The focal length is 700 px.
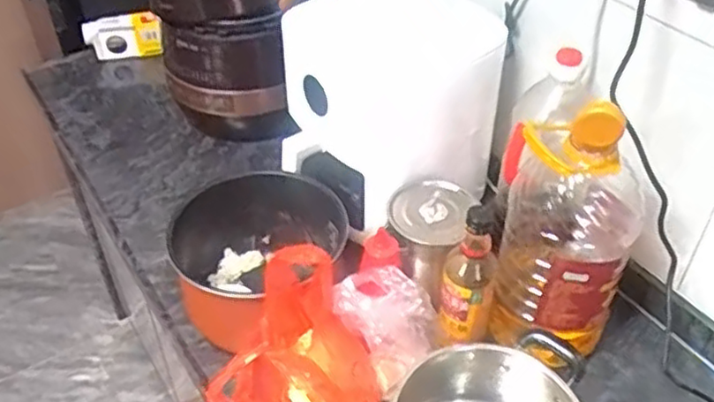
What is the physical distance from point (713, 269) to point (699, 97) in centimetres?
22.6

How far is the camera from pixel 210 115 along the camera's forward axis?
1352mm

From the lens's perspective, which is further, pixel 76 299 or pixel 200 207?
pixel 76 299

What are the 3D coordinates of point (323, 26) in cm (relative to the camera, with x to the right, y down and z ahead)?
(-5.0, -26.1, 104.3)

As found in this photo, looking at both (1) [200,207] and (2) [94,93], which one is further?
(2) [94,93]

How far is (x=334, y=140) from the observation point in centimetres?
107.0

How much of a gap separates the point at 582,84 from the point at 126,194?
813mm

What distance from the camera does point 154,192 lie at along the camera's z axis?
49.81 inches

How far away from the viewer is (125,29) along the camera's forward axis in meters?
1.64

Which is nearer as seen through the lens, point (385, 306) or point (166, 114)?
point (385, 306)

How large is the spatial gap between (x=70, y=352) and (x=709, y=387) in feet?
5.75

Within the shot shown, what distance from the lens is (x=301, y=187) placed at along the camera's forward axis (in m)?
1.08

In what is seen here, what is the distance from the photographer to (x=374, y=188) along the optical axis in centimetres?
102.4

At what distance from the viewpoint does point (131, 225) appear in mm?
1222

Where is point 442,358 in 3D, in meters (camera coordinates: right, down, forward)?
(0.101, 0.186, 0.824)

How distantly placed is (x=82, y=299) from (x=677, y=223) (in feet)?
6.04

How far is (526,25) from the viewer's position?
3.305ft

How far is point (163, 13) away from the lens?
4.404 feet

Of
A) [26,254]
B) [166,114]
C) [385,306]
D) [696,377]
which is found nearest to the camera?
[385,306]

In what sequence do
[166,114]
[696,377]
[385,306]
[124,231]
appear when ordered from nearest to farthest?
[385,306] < [696,377] < [124,231] < [166,114]

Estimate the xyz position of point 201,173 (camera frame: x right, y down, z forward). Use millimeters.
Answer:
(-293, -52, 1317)

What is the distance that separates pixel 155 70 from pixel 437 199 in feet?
3.21

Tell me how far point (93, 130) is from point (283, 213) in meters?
0.58
